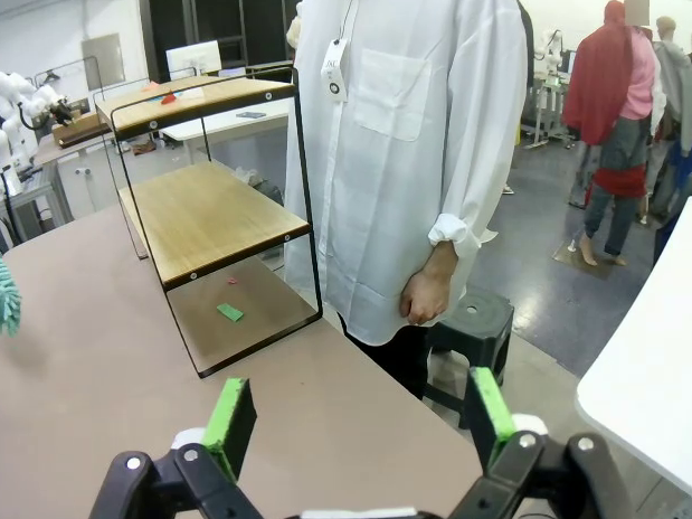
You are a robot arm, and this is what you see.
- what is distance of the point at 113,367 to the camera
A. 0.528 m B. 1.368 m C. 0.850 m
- A
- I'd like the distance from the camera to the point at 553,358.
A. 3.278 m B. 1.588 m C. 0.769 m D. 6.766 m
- B
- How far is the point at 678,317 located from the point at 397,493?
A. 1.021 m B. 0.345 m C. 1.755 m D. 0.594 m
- D
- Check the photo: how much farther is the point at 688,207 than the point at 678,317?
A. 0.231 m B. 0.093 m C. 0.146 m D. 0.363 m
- D
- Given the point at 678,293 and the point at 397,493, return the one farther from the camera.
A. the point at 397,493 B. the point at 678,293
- B
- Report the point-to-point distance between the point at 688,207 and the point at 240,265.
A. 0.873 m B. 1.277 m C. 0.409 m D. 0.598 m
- B
